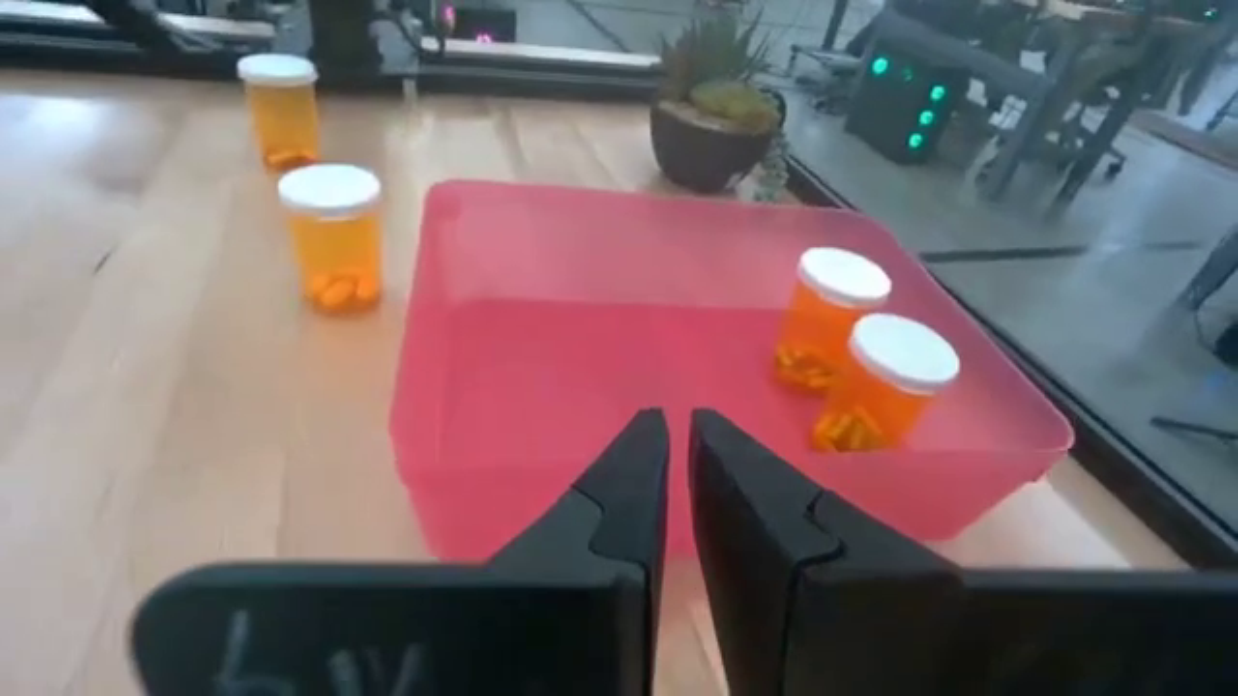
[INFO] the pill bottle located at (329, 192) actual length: 7 centimetres
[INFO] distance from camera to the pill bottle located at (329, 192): 29 centimetres
